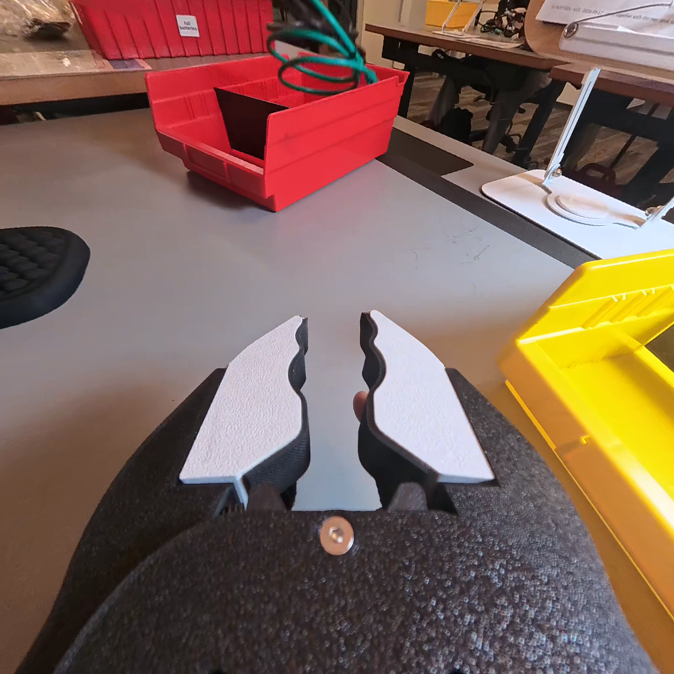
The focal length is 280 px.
**Question:** Which is closer: the point at column 451, row 123, the point at column 526, row 401?
**Answer:** The nearer one is the point at column 526, row 401.

**Question:** How far away from the viewer does the point at column 52, row 511 sit? (Unit: centimetres)
**Answer:** 15.5 centimetres.

**Question:** Find which of the point at column 2, row 291 and the point at column 428, row 31 lies farther from the camera.
**Answer:** Looks like the point at column 428, row 31.

**Question:** Quick one: depth of the point at column 602, row 25? (Unit: centimetres)
**Answer:** The camera is 26.8 centimetres from the point at column 602, row 25.

**Question:** depth from camera for the point at column 653, row 661
(Unit: centimetres)
**Answer:** It's roughly 13.0 centimetres from the lens.

**Question:** Give an estimate of the distance between the point at column 2, row 291 and the point at column 602, row 25. (Unit: centimetres)
**Answer:** About 58.3 centimetres apart.

**Question:** Determine the distance from the point at column 451, row 123 to the point at column 52, row 511. (Unit: centimetres)
**Answer:** About 243.5 centimetres, straight-line.

